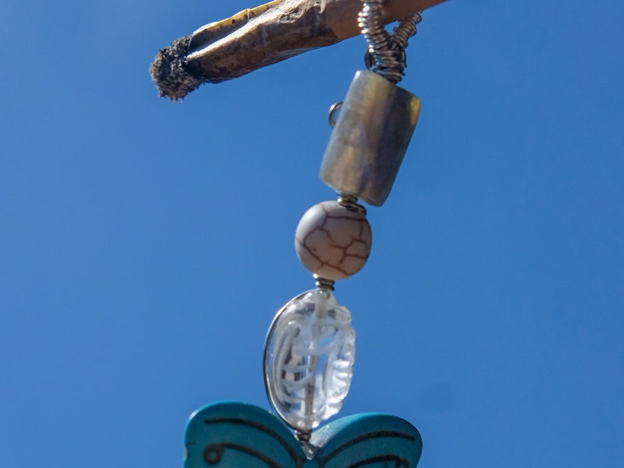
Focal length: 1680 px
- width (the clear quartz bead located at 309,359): 0.5 inches.
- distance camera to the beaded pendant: 9.5 inches.
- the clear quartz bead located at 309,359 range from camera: 10.0 inches.
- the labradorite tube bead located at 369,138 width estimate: 0.5 inches.
